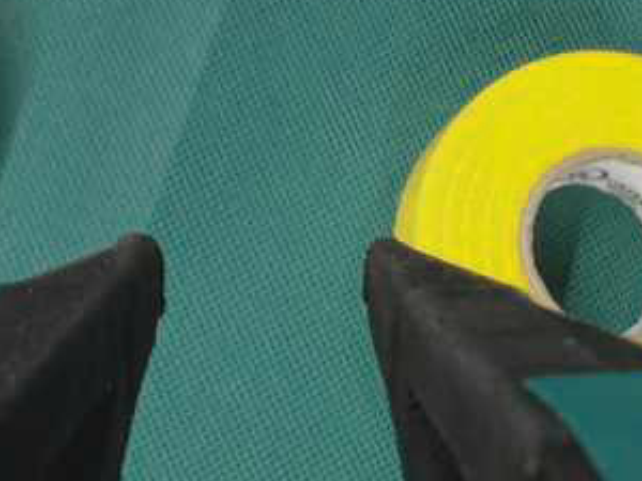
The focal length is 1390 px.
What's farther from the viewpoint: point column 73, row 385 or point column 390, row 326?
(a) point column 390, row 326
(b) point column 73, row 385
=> a
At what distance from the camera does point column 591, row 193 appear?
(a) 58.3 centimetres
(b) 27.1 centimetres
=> b
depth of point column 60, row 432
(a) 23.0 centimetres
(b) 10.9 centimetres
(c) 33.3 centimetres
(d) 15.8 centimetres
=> b
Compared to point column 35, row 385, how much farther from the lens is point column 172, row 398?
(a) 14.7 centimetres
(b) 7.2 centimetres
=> a
